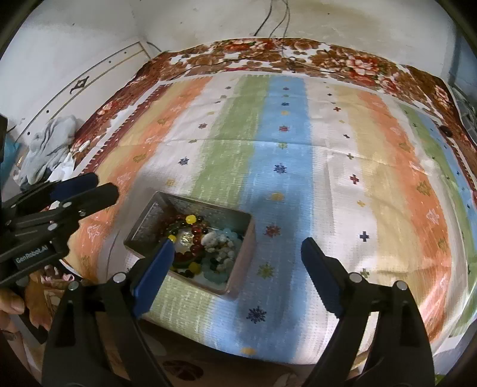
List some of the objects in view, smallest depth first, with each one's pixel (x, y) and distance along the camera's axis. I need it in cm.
grey plastic box: [142, 239]; 22.0 cm
striped tablecloth: [373, 177]; 28.1 cm

